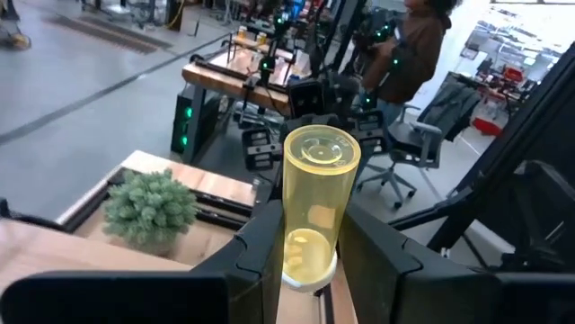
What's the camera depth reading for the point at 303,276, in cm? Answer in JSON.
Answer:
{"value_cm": 11.1}
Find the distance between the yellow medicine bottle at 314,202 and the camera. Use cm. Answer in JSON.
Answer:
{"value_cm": 9.2}
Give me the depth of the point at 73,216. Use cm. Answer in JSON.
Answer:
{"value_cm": 51.9}
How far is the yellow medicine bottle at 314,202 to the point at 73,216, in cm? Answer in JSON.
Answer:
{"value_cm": 58.8}
